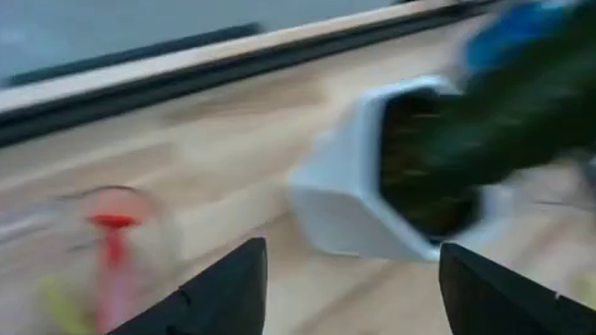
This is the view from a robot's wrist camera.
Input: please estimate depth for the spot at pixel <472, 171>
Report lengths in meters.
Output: 0.240 meters
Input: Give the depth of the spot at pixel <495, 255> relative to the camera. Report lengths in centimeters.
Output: 48.8 centimeters
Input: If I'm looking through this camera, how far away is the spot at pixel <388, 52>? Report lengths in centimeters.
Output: 50.6 centimeters
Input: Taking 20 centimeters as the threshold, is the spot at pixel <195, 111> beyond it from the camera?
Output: yes
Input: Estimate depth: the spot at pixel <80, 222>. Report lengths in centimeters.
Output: 31.3 centimeters
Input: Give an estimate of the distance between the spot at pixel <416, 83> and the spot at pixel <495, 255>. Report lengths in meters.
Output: 0.292 meters
